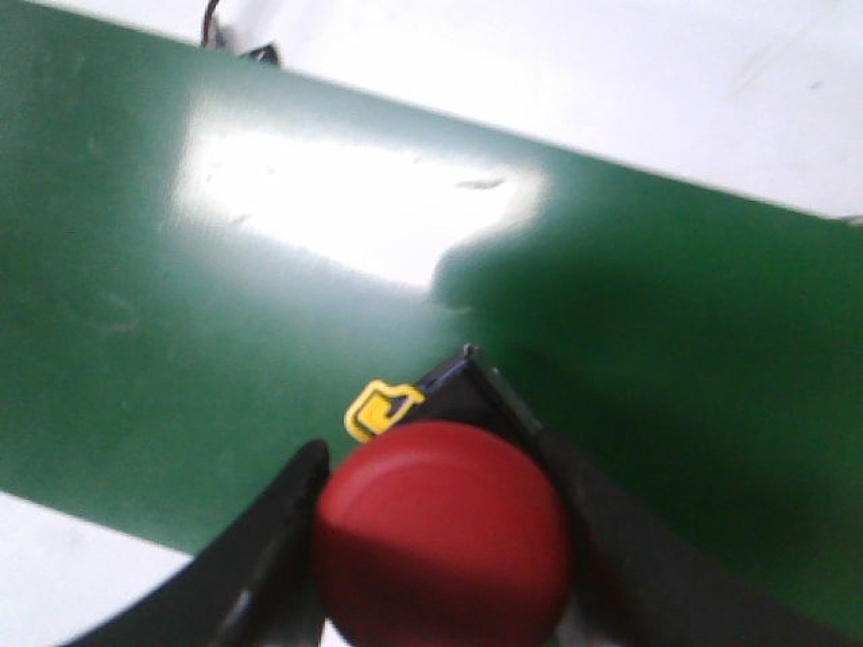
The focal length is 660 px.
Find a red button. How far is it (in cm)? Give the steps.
Position in the image: (441, 538)
Edge pixels: (316, 534), (568, 534)
Size in the image = 568 - 316 = 252 px
Actual size ~ 3.4 cm
Distance from the camera = focal length * actual size / size in the image = 660 * 3.4 / 252 = 8.9 cm
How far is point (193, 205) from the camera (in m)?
0.204
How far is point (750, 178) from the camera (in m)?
0.254
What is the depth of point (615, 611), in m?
0.072
